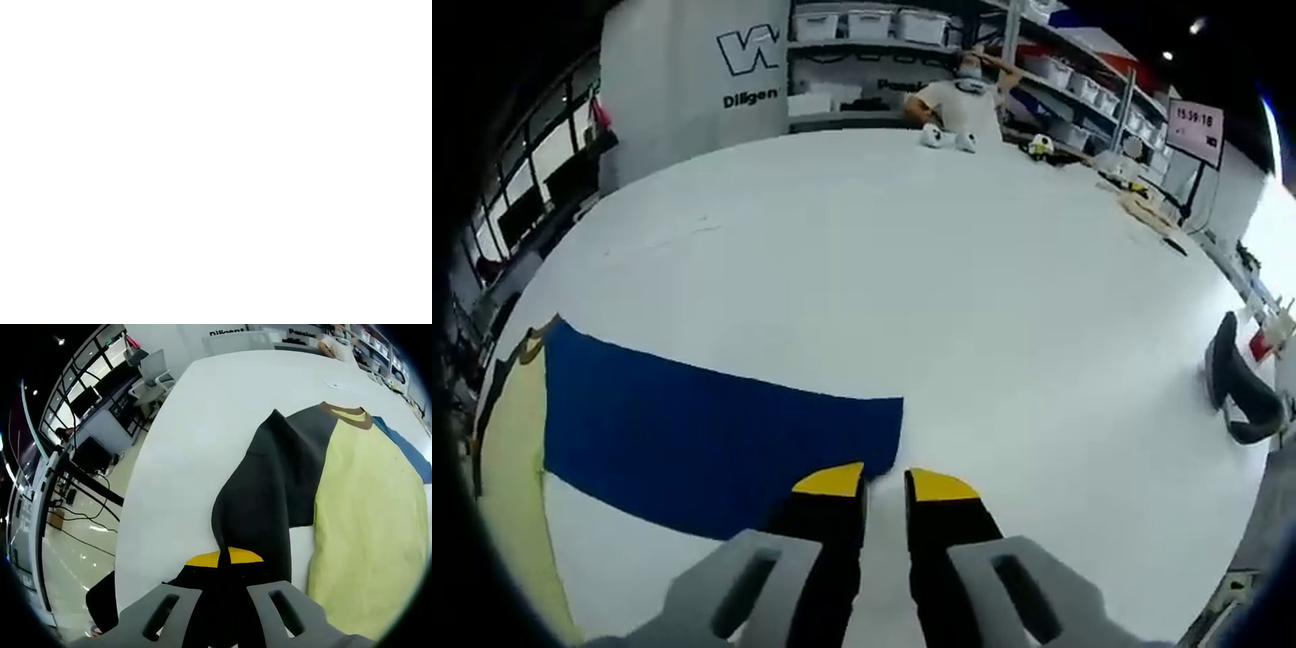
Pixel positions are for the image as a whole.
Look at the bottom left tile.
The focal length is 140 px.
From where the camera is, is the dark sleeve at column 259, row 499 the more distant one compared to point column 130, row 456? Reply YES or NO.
NO
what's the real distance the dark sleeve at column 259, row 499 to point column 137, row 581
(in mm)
Best guess: 173 mm.
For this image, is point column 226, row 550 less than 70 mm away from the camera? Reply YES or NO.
NO
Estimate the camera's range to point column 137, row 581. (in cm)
Around 12.5 cm.
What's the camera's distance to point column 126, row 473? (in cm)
Estimated at 142.4 cm.
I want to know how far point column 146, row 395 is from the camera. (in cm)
That's 136.2 cm.
